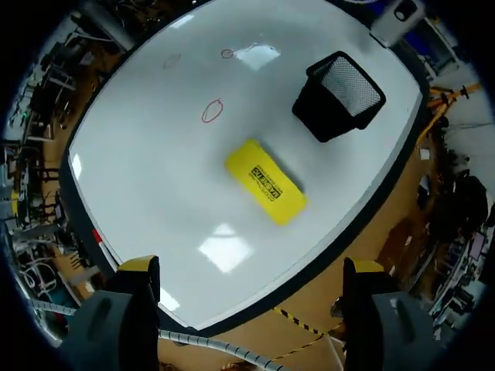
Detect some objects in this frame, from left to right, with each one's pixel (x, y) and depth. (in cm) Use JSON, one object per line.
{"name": "yellow whiteboard eraser", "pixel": [250, 165], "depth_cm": 19.9}
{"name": "black mesh pen holder", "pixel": [337, 97], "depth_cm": 12.4}

